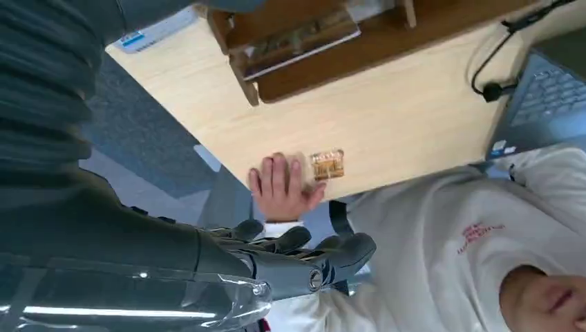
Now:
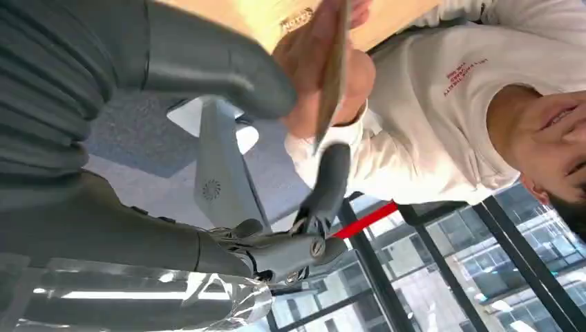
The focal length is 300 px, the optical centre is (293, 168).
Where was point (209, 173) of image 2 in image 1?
[215, 216]
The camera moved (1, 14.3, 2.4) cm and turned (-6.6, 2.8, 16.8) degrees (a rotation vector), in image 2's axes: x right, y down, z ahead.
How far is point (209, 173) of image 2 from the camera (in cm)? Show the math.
Match in image 1: (215, 216)
Lens distortion: small
With the camera's turn undone = (215, 216) rotated by (6.6, -2.8, -16.8) degrees = (213, 204)
Shift in y = 204 − 173 = 31 px
Pixels from centre = 204 − 168 = 36 px
Depth = (focal length × move down − pixels from centre × move ahead) ÷ shift = (300 × 14.3 − 36 × 2.4) ÷ 31 = (4290 − 86.4) ÷ 31 = 4203.6 ÷ 31 = 135.6 cm
